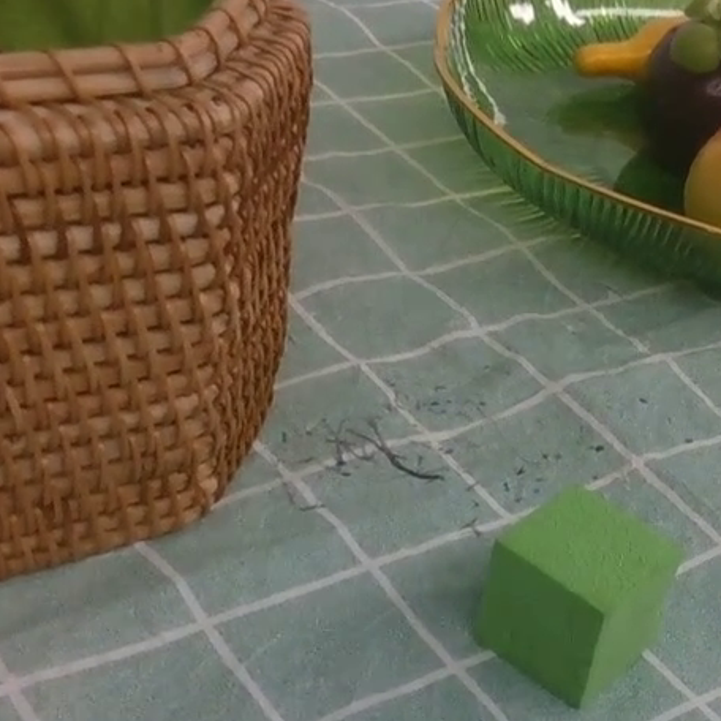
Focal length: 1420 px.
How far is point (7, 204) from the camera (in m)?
0.285
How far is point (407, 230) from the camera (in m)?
0.512
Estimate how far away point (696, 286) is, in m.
0.519
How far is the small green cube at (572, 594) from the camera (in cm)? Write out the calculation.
True size ≈ 4.8 cm
Endpoints: (519, 671), (629, 514)
Size in the image = √((629 - 519)² + (671 - 514)²) = 192 px
Distance from the camera = focal length × true size / size in the image = 1420 × 4.8 / 192 = 35.5 cm
